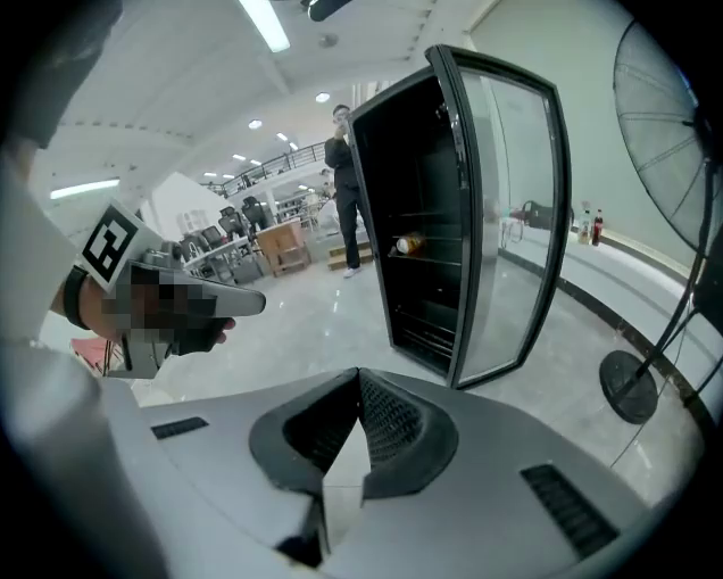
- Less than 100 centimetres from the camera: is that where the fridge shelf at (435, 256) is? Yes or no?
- yes
